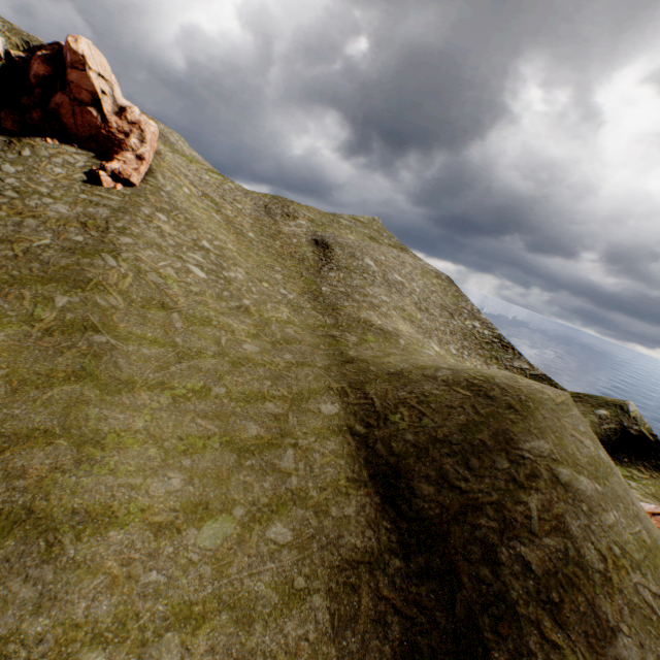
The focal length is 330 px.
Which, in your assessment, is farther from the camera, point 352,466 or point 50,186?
point 50,186

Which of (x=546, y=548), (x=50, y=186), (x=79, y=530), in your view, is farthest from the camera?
(x=50, y=186)

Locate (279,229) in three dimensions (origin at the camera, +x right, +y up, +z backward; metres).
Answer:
(-6.84, 13.76, -45.16)

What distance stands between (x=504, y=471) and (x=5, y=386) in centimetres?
2144

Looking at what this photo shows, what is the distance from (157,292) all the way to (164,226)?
8582 millimetres

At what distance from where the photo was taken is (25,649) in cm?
871

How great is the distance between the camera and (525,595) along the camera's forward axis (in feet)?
38.4

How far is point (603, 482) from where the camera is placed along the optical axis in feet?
51.1

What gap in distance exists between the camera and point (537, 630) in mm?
11141

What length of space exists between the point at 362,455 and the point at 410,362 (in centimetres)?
857

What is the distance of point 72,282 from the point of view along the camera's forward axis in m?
18.5

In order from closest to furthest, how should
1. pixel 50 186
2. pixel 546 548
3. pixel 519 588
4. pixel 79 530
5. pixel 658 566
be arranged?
pixel 79 530
pixel 519 588
pixel 546 548
pixel 658 566
pixel 50 186

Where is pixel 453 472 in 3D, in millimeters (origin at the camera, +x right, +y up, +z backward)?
(5502, -6377, -14734)

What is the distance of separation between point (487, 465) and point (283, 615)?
10.1 metres

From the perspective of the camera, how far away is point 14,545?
10.0 m

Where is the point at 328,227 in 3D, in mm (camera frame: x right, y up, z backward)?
(-248, 16470, -52969)

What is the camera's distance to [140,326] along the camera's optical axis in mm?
18625

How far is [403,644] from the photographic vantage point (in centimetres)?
1095

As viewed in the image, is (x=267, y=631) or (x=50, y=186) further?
(x=50, y=186)

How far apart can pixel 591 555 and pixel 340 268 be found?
3269cm

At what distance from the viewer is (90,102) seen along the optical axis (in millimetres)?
27891

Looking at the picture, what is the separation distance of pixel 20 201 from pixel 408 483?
29506 millimetres

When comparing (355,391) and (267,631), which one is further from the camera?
(355,391)
